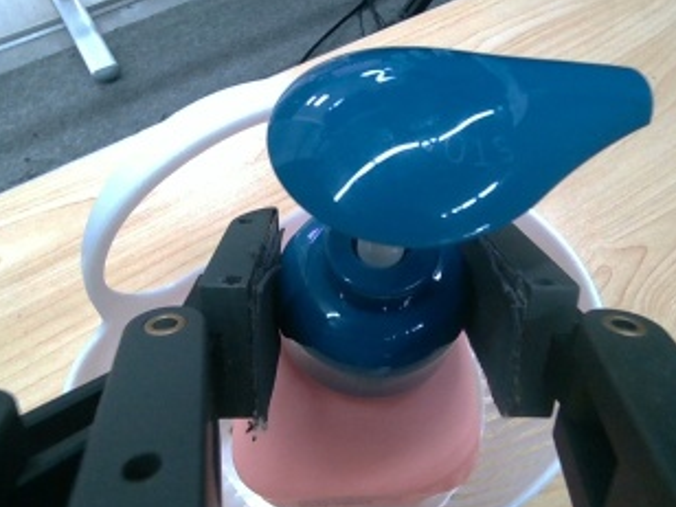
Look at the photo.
**Question:** Distance of the loop handle at (x=119, y=198) relative to the surface at (x=170, y=209)?
A) 33.9cm
B) 17.1cm
C) 134.3cm
D) 67.5cm
**Answer:** B) 17.1cm

**Question:** Given the surface at (x=170, y=209) and the loop handle at (x=119, y=198), return the one farther from the camera.
A) the loop handle at (x=119, y=198)
B) the surface at (x=170, y=209)
**Answer:** B) the surface at (x=170, y=209)

**Question:** Report the depth value at the surface at (x=62, y=317).
A) 22.5cm
B) 11.2cm
**Answer:** A) 22.5cm

**Question:** In the actual world, the surface at (x=62, y=317) is how far from the surface at (x=655, y=293)?
A) 28.8cm
B) 46.1cm
**Answer:** A) 28.8cm

**Question:** What's the spatial distance between the surface at (x=435, y=341) and the surface at (x=440, y=420)?
A) 9.3cm
B) 3.7cm
C) 2.3cm
D) 5.9cm
**Answer:** C) 2.3cm

